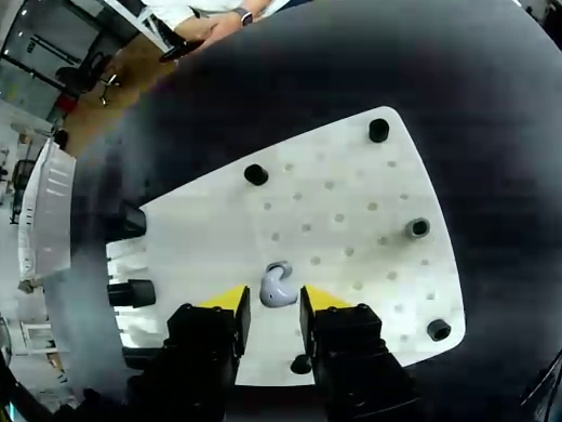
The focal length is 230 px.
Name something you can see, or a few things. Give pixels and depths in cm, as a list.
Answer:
- pale earbud (276, 286): 10.2 cm
- board (349, 202): 12.7 cm

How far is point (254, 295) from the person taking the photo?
0.14 metres

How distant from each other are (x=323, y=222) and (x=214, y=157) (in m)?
0.10

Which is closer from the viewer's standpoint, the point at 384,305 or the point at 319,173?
the point at 384,305

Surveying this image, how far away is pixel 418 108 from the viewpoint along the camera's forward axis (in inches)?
4.92

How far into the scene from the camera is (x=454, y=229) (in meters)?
0.11

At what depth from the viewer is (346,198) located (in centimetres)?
12.8

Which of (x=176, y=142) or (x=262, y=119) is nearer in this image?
(x=262, y=119)

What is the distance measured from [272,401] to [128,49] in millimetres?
4014

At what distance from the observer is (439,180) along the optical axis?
0.12 metres

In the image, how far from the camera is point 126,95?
1.74 meters

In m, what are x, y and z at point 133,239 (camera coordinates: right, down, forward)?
(-0.139, 0.028, 0.183)

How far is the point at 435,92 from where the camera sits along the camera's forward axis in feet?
0.40

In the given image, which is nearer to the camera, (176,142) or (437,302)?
(437,302)

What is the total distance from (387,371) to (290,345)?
0.274 feet

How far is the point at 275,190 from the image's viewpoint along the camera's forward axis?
143 mm

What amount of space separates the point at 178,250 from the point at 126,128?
0.677 ft

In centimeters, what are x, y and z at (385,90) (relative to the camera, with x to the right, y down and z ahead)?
(7.5, -8.6, 13.5)
